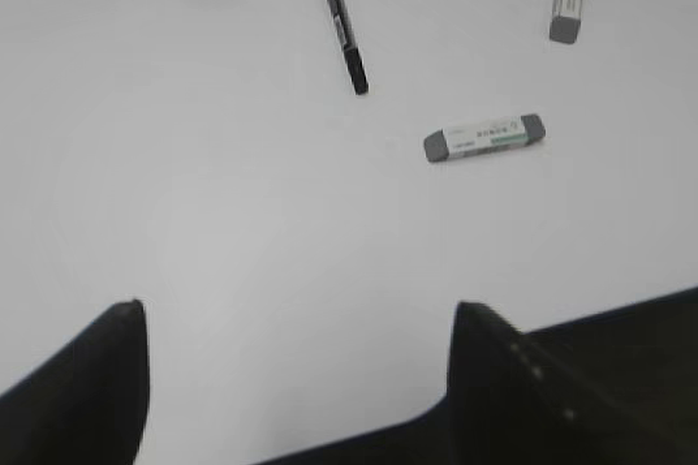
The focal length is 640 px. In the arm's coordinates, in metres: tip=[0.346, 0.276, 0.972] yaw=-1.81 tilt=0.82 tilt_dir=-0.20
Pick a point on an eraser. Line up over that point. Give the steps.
Eraser: pixel (485, 137)
Spot straight below the gripper: (302, 441)
Error right in the image ≈ 0.100 m
Error up in the image ≈ 0.155 m
Image right, in the arm's axes = (cos(yaw), sin(yaw)) = (cos(-1.81), sin(-1.81)) = (-0.237, -0.972)
Image up, in the arm's axes = (-sin(yaw), cos(yaw)) = (0.972, -0.237)
Move = error right * image right + error up * image up = 0.100 * (-0.237, -0.972) + 0.155 * (0.972, -0.237) = (0.127, -0.134) m
Goal = tip + move = (0.346, 0.276) + (0.127, -0.134) = (0.473, 0.142) m
Length of the move = sqrt(0.127^2 + (-0.134)^2) = 0.185 m
Lined up to begin with (within 0.02 m)? 0.185 >= 0.02, so no
